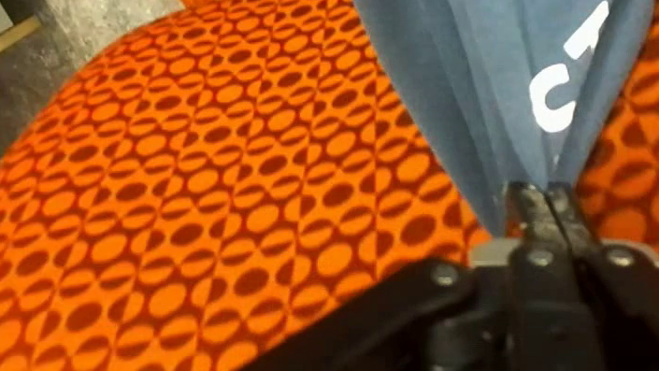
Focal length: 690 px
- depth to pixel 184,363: 22cm
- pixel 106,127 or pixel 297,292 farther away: pixel 106,127
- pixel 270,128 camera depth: 28cm
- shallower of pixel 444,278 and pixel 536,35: pixel 444,278
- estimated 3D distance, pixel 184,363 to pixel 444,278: 13cm
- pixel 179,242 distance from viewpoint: 26cm
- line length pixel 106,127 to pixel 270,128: 9cm
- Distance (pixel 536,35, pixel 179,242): 15cm
